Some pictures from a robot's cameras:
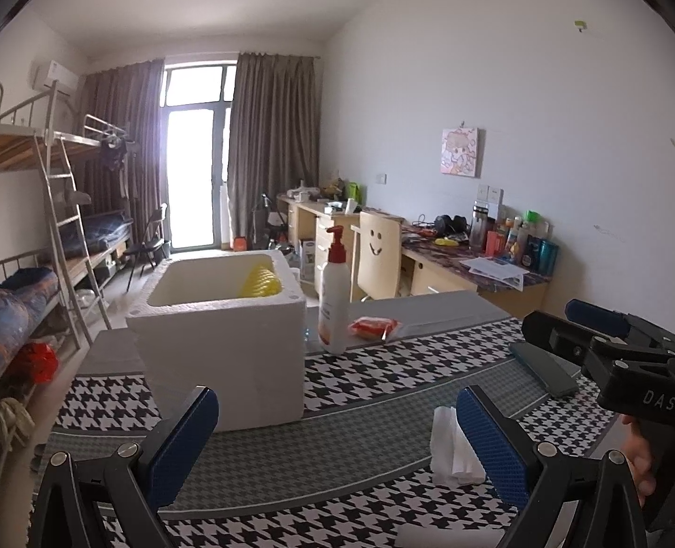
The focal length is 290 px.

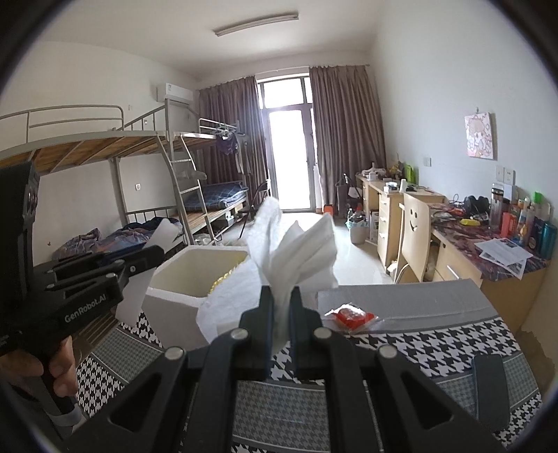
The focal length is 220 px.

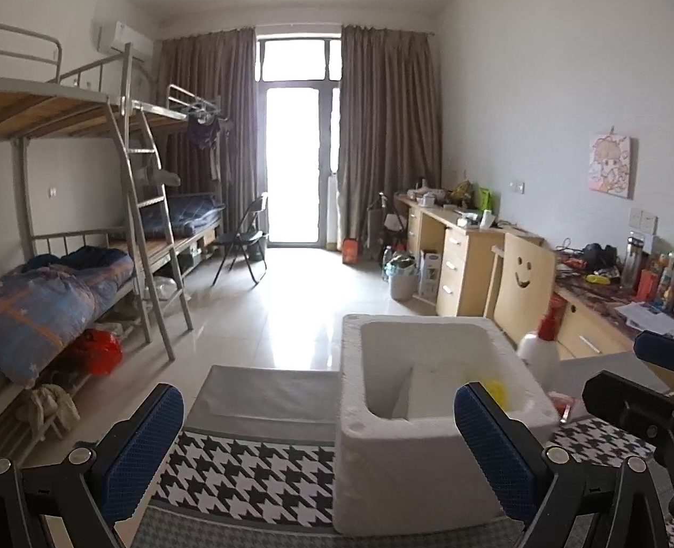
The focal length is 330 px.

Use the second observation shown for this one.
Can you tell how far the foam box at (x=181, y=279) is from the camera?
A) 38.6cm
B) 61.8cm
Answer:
A
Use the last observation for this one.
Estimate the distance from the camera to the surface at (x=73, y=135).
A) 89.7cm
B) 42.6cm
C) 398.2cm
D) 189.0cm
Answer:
D
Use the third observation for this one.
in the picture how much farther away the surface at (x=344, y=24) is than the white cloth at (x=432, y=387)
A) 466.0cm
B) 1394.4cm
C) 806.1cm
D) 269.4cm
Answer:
D
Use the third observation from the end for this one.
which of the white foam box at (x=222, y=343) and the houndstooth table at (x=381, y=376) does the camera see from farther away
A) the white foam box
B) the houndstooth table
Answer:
B
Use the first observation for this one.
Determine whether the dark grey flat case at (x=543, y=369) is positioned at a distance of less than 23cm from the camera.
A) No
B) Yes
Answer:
A
